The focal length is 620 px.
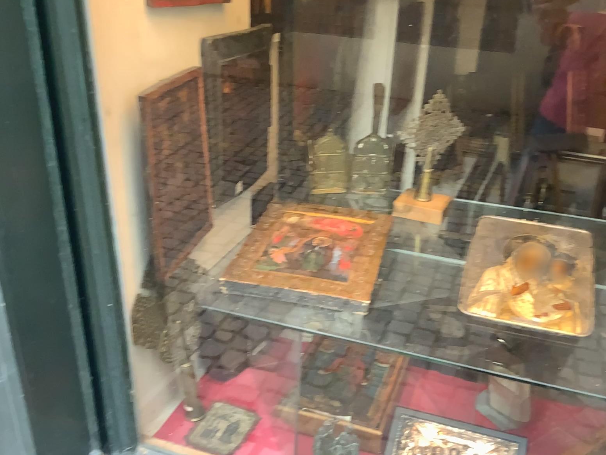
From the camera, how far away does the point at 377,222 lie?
37.3 inches

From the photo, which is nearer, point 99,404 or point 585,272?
point 585,272

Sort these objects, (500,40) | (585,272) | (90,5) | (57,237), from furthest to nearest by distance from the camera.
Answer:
(57,237), (90,5), (585,272), (500,40)

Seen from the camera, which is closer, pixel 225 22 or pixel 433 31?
pixel 433 31

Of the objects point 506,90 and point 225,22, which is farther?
point 225,22

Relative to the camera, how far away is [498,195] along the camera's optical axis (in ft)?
2.75

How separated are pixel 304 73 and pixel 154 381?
2.84ft

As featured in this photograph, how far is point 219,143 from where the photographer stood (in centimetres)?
93

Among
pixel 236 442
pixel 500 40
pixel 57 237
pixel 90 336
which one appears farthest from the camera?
pixel 236 442

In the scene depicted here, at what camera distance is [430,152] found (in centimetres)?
85

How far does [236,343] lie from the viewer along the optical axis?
1.41m

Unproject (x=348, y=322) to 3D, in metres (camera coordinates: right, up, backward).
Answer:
(0.08, -0.16, -1.05)

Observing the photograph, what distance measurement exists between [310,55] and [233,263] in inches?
17.4

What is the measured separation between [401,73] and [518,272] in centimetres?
38

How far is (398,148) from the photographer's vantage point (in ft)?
2.83

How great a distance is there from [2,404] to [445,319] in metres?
0.77

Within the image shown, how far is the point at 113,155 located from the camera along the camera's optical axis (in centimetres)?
109

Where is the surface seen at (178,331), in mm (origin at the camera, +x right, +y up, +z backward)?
(-281, -233, -1394)

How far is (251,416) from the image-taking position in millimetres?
1411

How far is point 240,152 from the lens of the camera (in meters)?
0.93

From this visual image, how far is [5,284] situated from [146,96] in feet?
1.39

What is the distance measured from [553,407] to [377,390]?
29 centimetres

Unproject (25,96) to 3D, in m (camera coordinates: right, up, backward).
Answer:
(-0.40, 0.19, -0.90)
